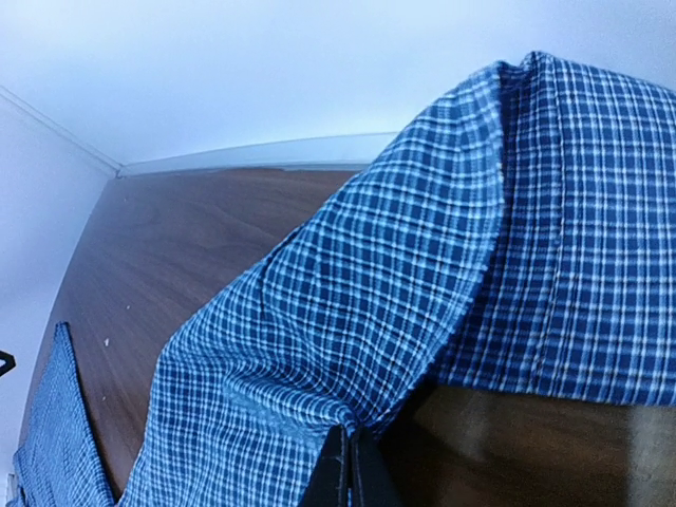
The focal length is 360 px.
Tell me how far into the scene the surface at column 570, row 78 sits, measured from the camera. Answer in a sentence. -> The camera sees the surface at column 570, row 78 at a depth of 9.8 cm.
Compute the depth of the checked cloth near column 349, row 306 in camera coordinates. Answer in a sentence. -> The checked cloth near column 349, row 306 lies at roughly 12.1 cm from the camera.
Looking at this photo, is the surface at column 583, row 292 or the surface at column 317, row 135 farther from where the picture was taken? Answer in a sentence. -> Comparing how far the surface at column 583, row 292 and the surface at column 317, row 135 are from the camera, the farther is the surface at column 317, row 135.
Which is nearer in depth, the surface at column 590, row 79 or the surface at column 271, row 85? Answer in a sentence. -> Comparing the surface at column 590, row 79 and the surface at column 271, row 85, the smaller distance from the camera belongs to the surface at column 590, row 79.
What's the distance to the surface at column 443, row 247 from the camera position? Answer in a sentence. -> Looking through the camera, the surface at column 443, row 247 is about 10.7 cm away.
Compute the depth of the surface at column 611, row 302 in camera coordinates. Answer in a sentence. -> The distance from the camera to the surface at column 611, row 302 is 8.4 cm.
